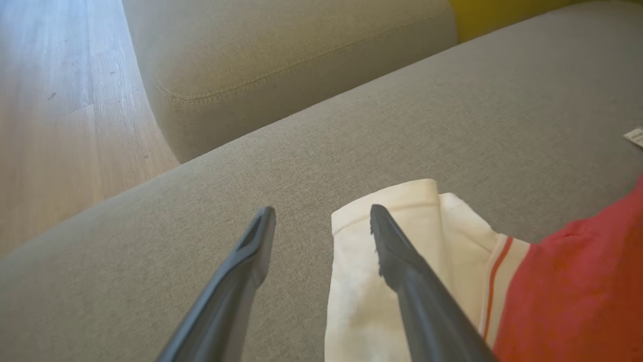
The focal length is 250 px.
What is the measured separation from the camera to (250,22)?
0.343 meters

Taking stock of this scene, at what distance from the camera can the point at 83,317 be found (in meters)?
0.156

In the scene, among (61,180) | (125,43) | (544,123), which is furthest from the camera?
(125,43)

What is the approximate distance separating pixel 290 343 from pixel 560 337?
0.146 metres

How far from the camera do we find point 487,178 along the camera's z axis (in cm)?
18.6

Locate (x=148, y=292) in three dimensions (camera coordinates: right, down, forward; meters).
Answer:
(-0.116, 0.068, 0.161)

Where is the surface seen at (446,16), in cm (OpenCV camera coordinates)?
(22.1, -30.9, 42.1)

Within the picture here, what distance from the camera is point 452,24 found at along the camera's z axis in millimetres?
423

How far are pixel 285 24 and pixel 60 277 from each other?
37.8 cm

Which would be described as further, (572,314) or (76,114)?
(76,114)

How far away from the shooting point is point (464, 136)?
208 millimetres

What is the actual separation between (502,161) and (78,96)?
1233 millimetres

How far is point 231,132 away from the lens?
0.348 metres

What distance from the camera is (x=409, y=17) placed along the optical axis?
395 mm

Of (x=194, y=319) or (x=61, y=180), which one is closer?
(x=194, y=319)

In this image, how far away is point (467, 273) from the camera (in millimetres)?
136

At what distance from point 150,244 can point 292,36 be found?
32.1 centimetres

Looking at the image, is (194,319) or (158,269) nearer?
(194,319)

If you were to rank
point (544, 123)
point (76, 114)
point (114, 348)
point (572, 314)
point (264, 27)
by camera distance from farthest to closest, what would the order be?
1. point (76, 114)
2. point (264, 27)
3. point (544, 123)
4. point (114, 348)
5. point (572, 314)

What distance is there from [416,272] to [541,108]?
0.254 meters

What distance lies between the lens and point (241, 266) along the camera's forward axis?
0.074 m

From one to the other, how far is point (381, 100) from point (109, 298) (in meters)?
0.272

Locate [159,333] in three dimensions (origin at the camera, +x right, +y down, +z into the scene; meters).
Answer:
(-0.100, 0.088, 0.148)
